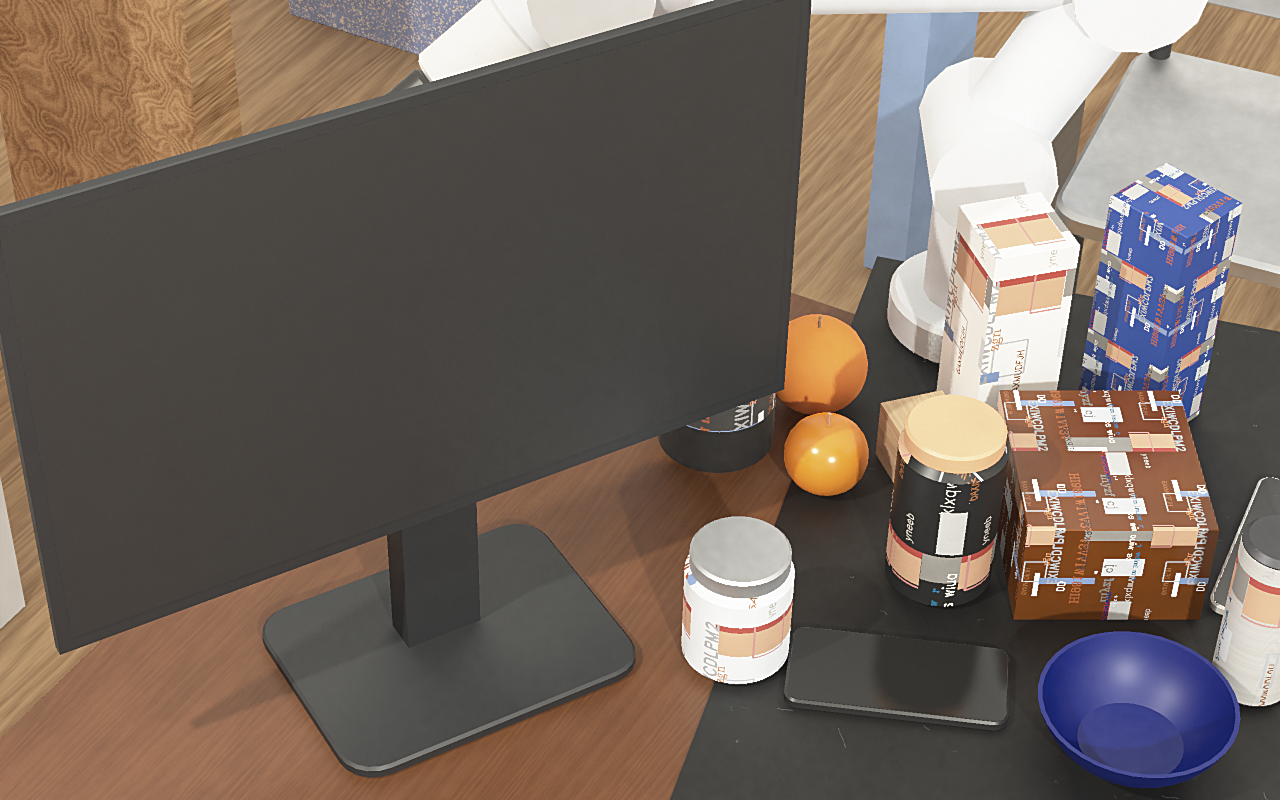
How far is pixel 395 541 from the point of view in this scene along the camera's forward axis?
64.90 inches

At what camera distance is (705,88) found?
5.020 ft

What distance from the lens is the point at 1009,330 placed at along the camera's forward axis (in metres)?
1.791

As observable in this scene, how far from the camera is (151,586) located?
1.528 meters

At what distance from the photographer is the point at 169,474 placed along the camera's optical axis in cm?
148.4

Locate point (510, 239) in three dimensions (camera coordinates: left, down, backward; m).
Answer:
(0.079, -0.098, -1.518)

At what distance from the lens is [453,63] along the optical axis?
1872 mm

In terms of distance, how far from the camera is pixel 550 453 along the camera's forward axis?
1.645 metres

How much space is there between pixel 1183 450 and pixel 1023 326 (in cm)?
14.4

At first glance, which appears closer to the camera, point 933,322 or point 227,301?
point 227,301

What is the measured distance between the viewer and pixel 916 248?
11.852ft

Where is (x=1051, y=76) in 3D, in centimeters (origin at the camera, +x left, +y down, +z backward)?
(-29.9, -23.5, -181.3)

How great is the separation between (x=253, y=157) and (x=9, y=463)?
1.990 m

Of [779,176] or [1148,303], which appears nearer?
[779,176]

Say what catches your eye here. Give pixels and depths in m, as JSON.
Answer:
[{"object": "box", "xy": [1103, 507], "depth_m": 1.705}]

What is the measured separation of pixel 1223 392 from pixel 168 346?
888mm

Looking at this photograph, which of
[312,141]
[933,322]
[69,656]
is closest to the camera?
[312,141]

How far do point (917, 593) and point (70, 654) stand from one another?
1.544 meters
